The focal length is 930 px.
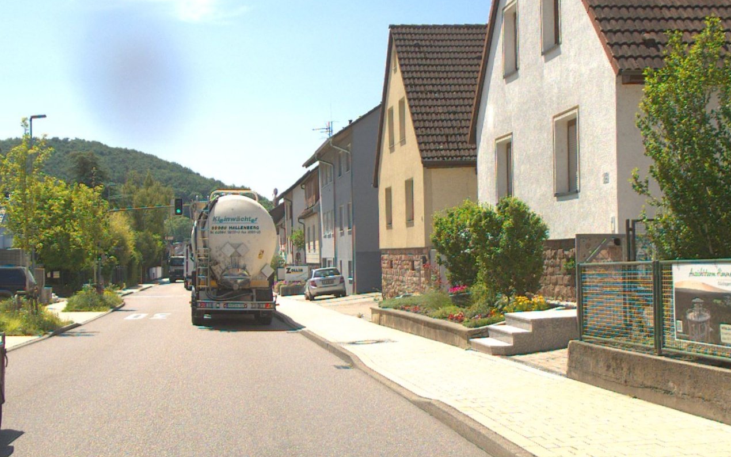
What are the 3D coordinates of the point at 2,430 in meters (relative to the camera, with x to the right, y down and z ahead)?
(-3.26, 1.73, 8.12)

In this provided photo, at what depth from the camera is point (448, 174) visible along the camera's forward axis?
2991 cm

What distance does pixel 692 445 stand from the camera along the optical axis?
7224mm

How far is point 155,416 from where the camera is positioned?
380 inches

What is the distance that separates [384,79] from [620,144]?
783 inches

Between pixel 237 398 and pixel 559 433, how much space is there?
4564 mm

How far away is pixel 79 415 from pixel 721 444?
6.29 metres

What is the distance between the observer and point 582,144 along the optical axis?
1738cm

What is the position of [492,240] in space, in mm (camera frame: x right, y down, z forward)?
(2371, 228, 17540)

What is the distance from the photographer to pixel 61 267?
185 feet

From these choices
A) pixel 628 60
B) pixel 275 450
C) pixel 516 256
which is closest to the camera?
pixel 275 450

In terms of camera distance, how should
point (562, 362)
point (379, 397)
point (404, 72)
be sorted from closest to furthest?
point (379, 397) < point (562, 362) < point (404, 72)

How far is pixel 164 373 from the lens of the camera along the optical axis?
1416 centimetres

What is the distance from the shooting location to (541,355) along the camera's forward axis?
14.0 m

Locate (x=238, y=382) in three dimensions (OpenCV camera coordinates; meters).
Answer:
(-1.76, 2.04, 12.77)

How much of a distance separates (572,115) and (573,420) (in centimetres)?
1026

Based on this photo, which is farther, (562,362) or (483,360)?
(483,360)

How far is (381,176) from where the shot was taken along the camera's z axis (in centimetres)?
3695

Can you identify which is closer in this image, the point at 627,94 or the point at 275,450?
the point at 275,450

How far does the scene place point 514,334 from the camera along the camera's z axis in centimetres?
1444

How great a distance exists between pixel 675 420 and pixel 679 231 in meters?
3.04

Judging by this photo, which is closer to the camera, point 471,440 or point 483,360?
point 471,440

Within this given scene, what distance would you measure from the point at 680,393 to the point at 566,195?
31.7 feet
